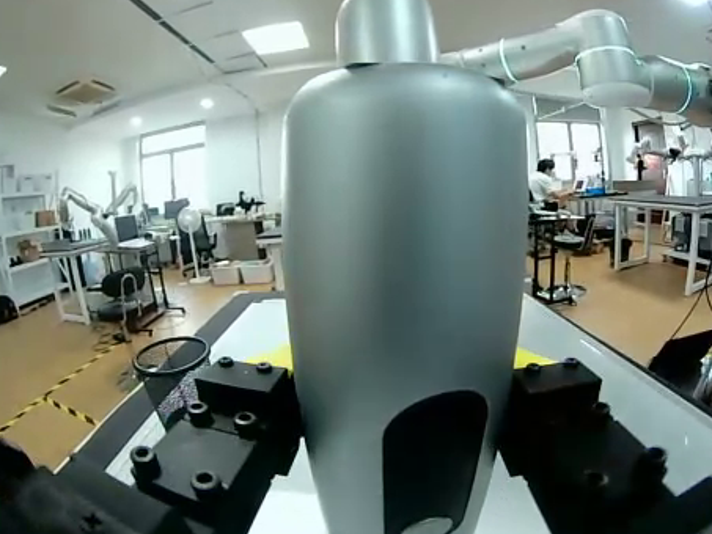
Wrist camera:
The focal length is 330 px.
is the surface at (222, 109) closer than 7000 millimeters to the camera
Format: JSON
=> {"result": true}
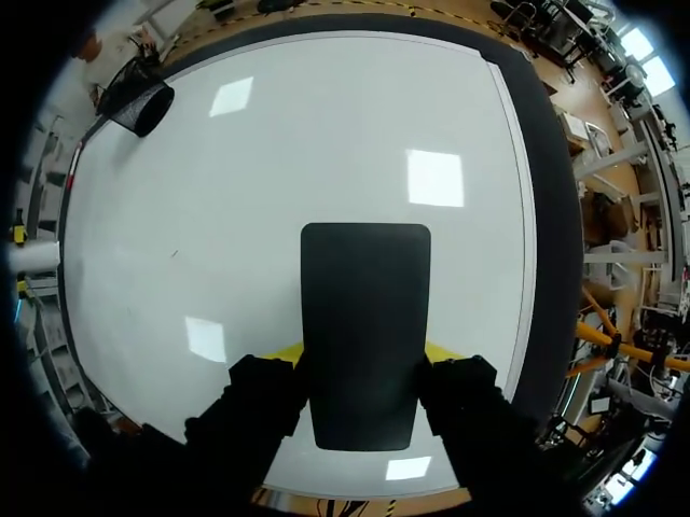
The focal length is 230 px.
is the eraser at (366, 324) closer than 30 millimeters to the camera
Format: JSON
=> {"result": false}
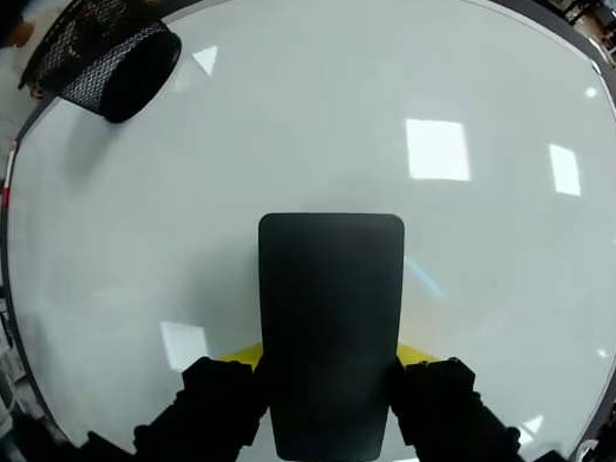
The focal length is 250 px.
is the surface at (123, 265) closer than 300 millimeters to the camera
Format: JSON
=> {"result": true}
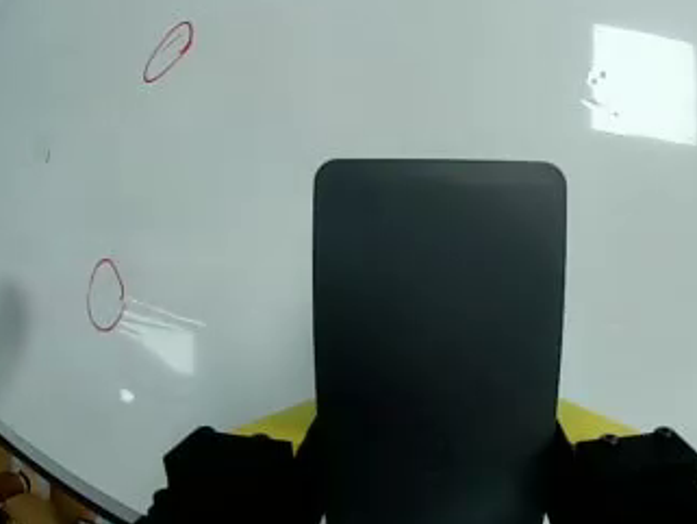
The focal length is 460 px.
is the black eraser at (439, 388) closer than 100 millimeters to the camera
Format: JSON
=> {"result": true}
